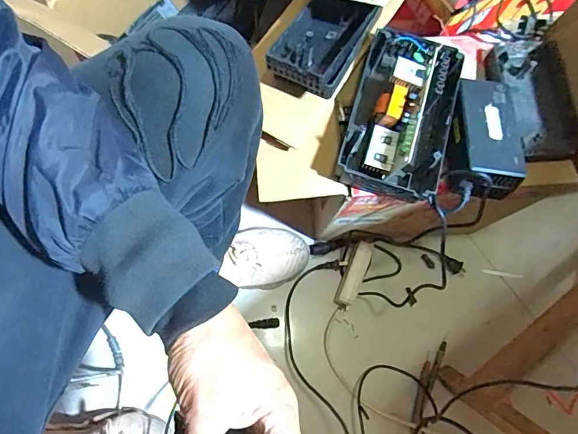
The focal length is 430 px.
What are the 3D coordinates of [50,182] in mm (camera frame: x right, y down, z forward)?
(-150, -22, 266)

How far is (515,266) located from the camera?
0.853 metres

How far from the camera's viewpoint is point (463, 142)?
1.854 feet

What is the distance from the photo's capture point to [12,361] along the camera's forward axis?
0.312 meters

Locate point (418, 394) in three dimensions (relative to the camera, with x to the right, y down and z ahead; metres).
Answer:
(0.223, 0.308, 0.759)

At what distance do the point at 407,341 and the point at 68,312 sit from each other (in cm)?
62.2

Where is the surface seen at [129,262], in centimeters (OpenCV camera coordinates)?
(-10.4, 3.0, 27.6)

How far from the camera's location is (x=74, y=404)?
2.356 ft

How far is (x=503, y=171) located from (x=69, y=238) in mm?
467

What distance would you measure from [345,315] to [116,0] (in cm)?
70.1

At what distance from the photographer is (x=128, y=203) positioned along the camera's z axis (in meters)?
0.288

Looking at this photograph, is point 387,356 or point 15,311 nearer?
point 15,311

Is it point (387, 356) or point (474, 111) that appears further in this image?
point (387, 356)

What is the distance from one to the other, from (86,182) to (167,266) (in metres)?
0.074

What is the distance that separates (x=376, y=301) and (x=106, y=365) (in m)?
0.501

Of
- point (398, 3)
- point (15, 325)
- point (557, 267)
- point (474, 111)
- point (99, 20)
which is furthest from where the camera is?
point (557, 267)

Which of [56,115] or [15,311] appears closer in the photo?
[56,115]

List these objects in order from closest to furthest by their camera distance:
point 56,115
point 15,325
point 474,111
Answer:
point 56,115 → point 15,325 → point 474,111

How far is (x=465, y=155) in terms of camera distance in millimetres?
557

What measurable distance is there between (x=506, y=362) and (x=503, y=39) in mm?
503

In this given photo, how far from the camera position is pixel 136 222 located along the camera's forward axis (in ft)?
0.934

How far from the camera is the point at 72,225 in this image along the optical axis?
0.885ft

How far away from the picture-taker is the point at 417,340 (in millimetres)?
801
